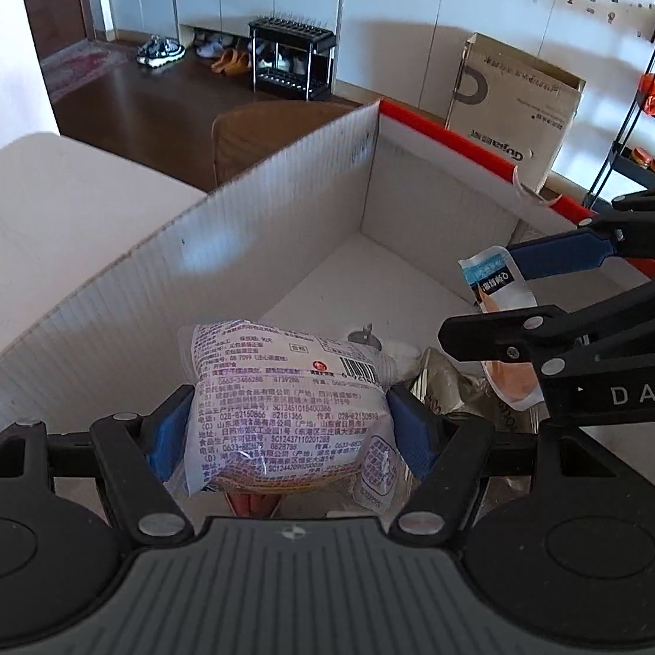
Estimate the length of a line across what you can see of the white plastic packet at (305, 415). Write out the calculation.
Real size ≈ 5.7 cm
Endpoints: (192, 404), (392, 424)
Size in the image = √((392 − 192)² + (424 − 404)²) = 201 px
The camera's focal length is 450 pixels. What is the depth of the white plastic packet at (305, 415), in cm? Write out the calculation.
Distance = focal length × real size ÷ size in the image = 450 × 5.7 ÷ 201 = 12.8 cm
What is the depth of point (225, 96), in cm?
195.7
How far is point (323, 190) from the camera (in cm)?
24.9
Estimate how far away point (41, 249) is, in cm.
30.9
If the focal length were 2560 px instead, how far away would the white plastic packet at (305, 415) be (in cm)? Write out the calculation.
Distance = focal length × real size ÷ size in the image = 2560 × 5.7 ÷ 201 = 72.6 cm
